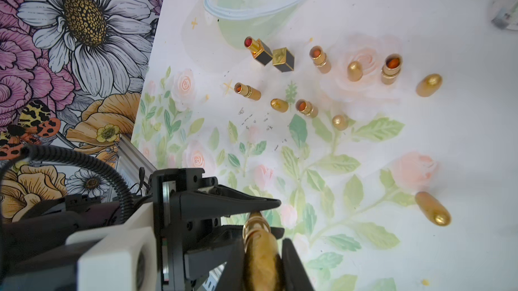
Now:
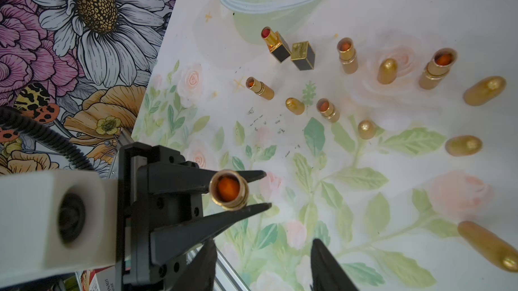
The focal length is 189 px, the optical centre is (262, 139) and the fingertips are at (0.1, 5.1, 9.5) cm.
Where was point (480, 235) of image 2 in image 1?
[426, 201]
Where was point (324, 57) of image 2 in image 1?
[302, 59]
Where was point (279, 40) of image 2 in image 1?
[261, 47]
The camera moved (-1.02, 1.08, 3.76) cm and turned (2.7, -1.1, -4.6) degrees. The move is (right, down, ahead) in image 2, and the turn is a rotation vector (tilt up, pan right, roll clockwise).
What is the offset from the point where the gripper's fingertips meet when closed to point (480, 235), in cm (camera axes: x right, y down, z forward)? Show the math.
Match in image 1: (426, 201)
Lens distortion: small
With the camera's turn undone = (426, 201) rotated by (-2.7, 1.1, 4.6) degrees = (430, 226)
Disparity in x = 430 - 480 = -50 px
Pixels from centre = 430 - 262 = 168 px
Depth = (focal length * move right - pixels from centre * move ahead) / disparity = (189 * (-1.02) - 168 * 3.76) / (-50) = (-192.78 - 631.68) / (-50) = -824.46 / (-50) = 16.5 cm
Right of the camera: about 19.1 cm
Down from the camera: about 7.8 cm
From the fingertips = (right, down, depth) - fingertips = (19.1, 7.8, 16.5) - (0.1, 5.1, 9.5) = (19.0, 2.7, 7.0) cm
Between the fingers? no
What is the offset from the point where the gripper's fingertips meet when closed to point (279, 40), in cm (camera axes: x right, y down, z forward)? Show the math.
Match in image 1: (261, 47)
Lens distortion: small
With the camera's turn undone = (261, 47) rotated by (-2.7, 1.1, 4.6) degrees = (271, 58)
Disparity in y = 58 - 40 = 18 px
Pixels from centre = 58 - 139 = -81 px
Depth = (focal length * move down - pixels from centre * move ahead) / disparity = (189 * 1.08 - (-81) * 3.76) / 18 = (204.12 - (-304.56)) / 18 = 508.68 / 18 = 28.3 cm
Right of the camera: about 2.6 cm
Down from the camera: about -13.8 cm
From the fingertips = (right, down, depth) - fingertips = (2.6, -13.8, 28.3) - (0.1, 5.1, 9.5) = (2.5, -18.9, 18.8) cm
Between the fingers? no
